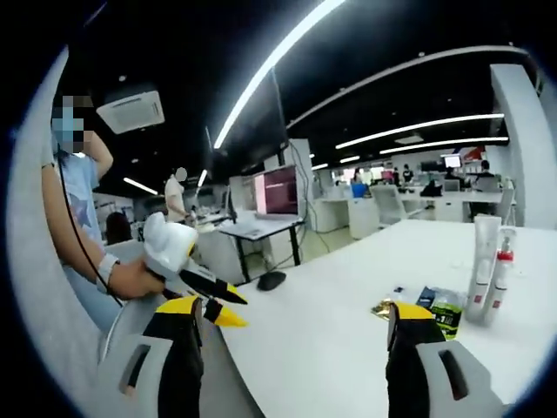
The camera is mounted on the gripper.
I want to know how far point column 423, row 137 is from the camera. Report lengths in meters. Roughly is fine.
4.0 m

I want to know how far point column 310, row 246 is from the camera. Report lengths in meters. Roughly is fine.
3.1 m

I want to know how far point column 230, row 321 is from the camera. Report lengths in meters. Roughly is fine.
0.2 m

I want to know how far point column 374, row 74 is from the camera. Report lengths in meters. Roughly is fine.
2.0 m

